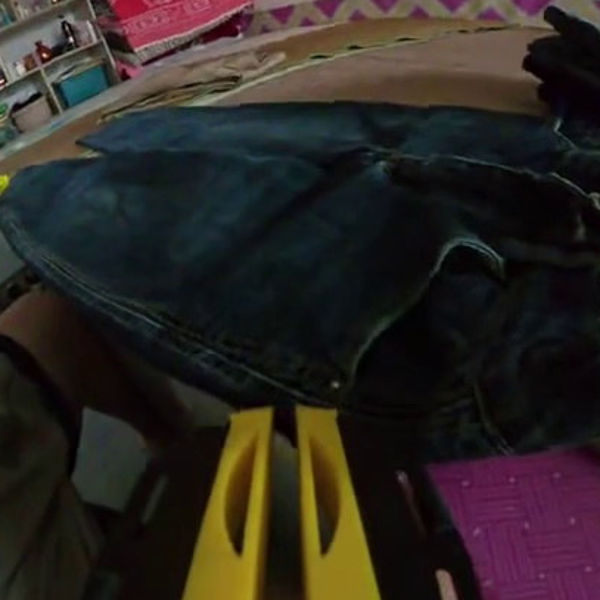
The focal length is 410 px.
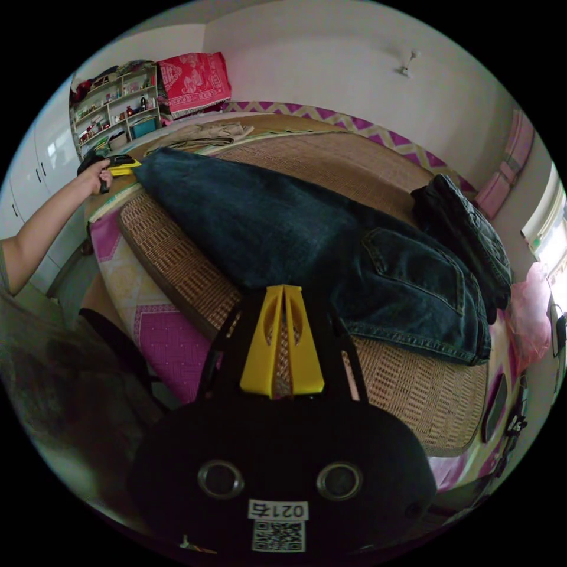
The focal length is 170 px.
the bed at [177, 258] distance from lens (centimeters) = 23.6
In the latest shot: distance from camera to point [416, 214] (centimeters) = 37.4
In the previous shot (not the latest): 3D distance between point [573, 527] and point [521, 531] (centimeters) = 2.5
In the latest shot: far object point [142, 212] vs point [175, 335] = point [142, 212]
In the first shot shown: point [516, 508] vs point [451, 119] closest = point [516, 508]
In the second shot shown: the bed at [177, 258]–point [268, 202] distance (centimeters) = 18.7
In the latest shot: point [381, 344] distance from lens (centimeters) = 19.8
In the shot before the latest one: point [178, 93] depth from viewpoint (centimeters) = 97.3
